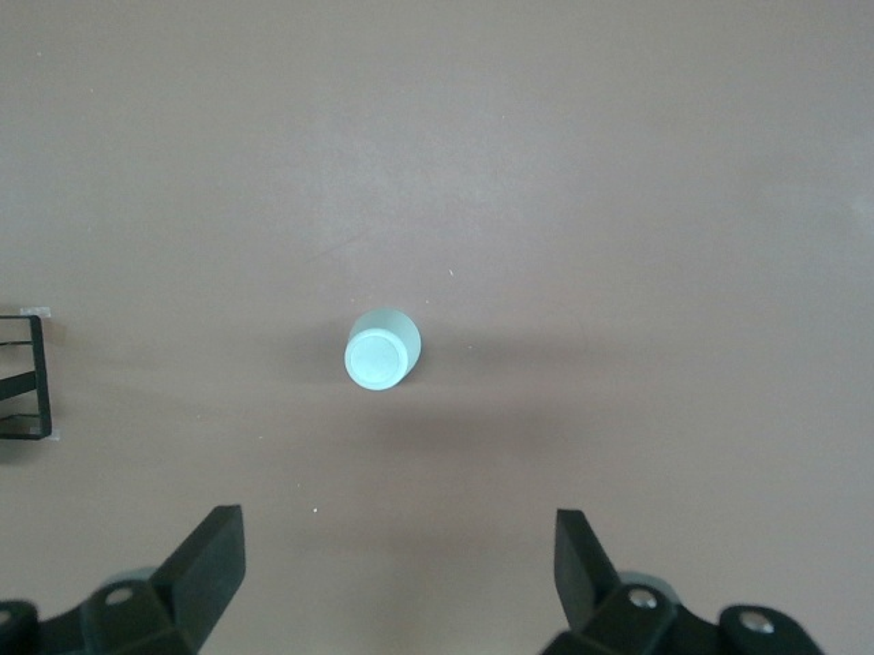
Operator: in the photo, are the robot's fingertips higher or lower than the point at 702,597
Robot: Higher.
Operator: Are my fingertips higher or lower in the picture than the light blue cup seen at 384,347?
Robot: Lower.
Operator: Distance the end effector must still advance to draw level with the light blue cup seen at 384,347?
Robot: ~30.7 cm.
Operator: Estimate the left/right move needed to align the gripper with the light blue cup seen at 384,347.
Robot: 3.6 cm to the left.
